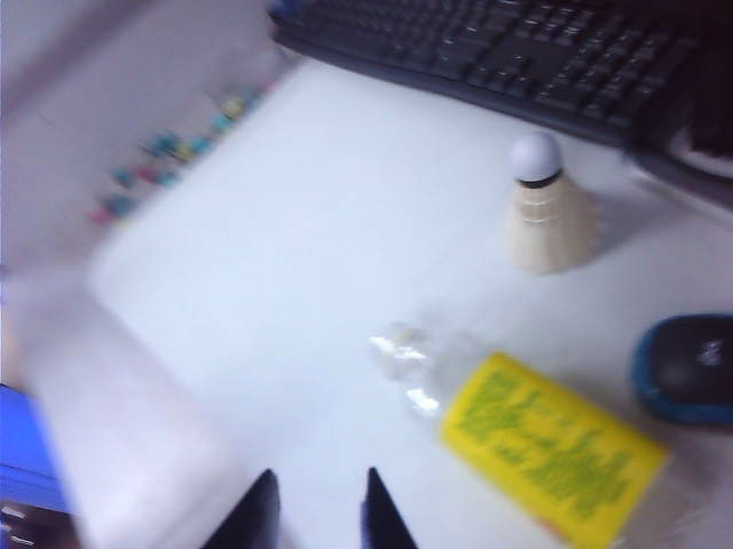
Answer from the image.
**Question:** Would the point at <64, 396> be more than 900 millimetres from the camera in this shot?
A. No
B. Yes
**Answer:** A

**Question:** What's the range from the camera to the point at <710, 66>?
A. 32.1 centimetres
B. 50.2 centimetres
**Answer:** A

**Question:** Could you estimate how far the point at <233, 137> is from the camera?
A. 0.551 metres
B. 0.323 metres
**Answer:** A

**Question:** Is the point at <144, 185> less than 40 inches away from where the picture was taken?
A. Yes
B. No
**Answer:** A

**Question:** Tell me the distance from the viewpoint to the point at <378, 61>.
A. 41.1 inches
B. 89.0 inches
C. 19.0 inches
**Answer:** C

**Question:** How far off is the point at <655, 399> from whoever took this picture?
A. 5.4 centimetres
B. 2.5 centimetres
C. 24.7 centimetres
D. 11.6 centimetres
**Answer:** C

